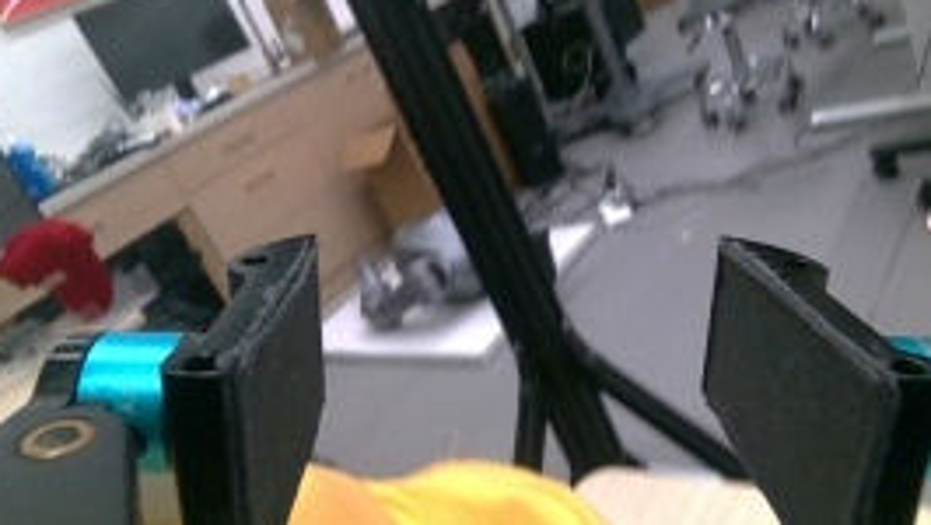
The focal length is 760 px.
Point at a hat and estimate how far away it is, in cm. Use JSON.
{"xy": [50, 250], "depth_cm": 133.8}
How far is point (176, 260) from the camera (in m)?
2.600
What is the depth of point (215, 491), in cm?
7.4
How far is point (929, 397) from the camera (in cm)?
6.6
